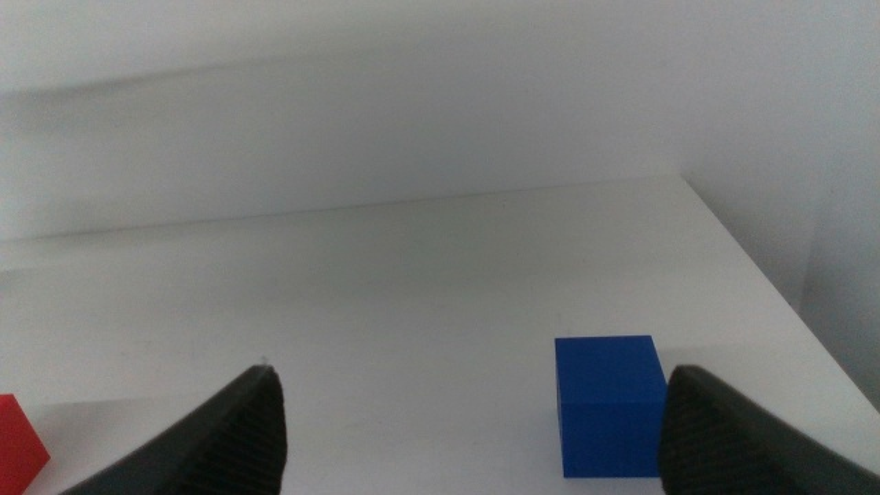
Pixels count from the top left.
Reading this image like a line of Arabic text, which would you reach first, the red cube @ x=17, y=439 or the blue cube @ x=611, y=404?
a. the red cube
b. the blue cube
b
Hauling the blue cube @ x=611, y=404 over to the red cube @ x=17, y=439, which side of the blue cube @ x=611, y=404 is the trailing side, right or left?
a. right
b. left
a
